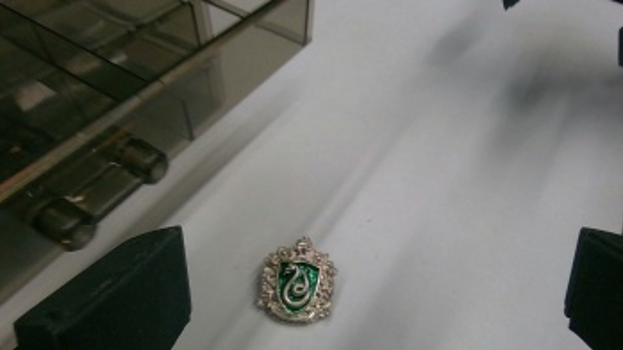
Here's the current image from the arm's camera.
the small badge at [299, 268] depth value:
17.7 cm
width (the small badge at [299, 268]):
3.3 cm
